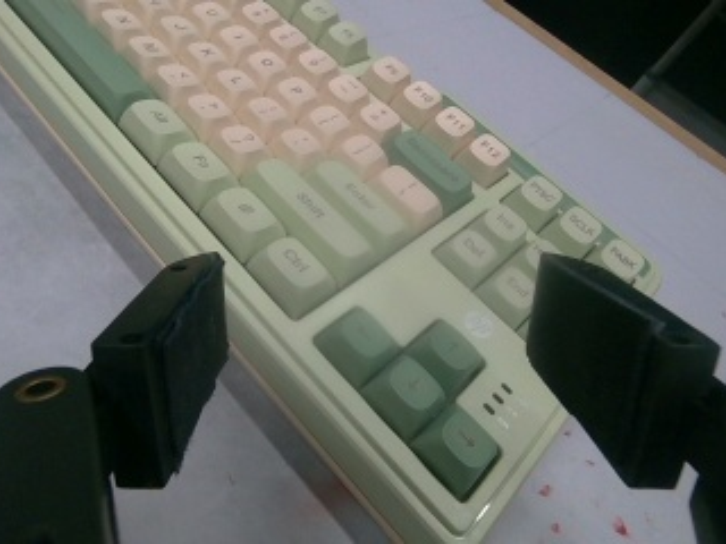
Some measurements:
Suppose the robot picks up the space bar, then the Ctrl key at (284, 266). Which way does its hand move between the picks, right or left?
right
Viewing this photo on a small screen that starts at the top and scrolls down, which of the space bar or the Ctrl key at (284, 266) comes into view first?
the space bar
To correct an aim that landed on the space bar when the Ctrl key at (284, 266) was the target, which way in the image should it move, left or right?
right
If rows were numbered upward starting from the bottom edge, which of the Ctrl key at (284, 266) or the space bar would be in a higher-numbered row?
the space bar
